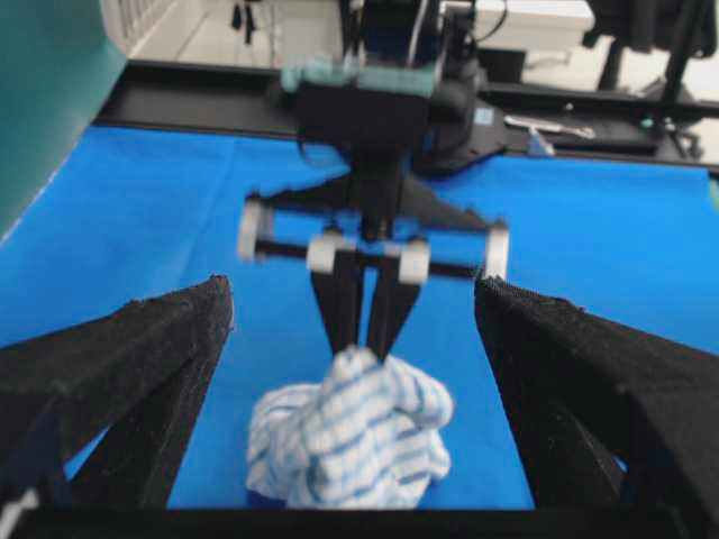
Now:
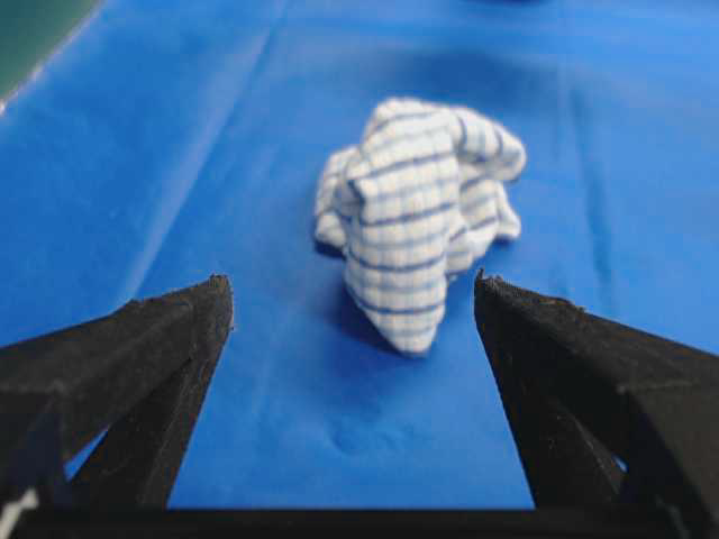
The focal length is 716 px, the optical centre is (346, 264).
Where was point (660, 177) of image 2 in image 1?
hidden
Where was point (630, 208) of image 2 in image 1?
hidden
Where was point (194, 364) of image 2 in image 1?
on the gripper
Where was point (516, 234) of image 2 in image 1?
[449, 472]
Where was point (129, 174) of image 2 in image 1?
hidden
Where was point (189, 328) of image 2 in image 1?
on the gripper
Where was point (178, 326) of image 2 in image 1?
on the gripper
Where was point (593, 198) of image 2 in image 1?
hidden
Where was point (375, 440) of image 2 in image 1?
out of view
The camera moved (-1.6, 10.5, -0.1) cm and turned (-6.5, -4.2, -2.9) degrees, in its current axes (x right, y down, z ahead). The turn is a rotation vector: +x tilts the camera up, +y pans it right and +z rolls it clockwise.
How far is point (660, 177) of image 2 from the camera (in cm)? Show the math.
Same point in image 1: hidden, so can't triangulate
Depth by eye ≈ 51.6 cm
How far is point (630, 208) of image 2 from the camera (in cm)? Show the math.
Same point in image 1: hidden, so can't triangulate
Depth by eye ≈ 49.2 cm
